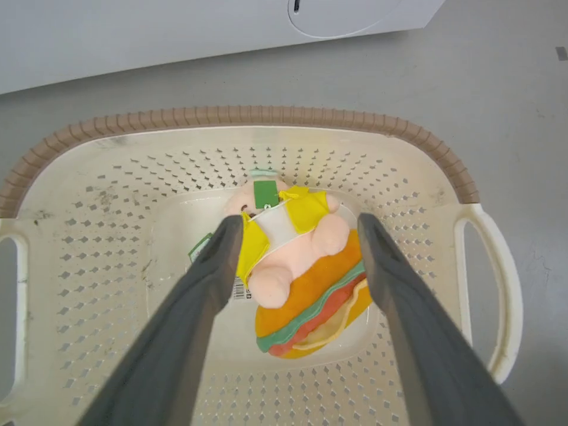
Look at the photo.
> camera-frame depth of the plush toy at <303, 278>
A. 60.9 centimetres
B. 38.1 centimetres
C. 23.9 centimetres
C
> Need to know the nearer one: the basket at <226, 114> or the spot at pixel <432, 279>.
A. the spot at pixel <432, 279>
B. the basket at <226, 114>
B
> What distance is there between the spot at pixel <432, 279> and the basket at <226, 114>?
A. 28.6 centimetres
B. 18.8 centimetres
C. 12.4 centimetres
B
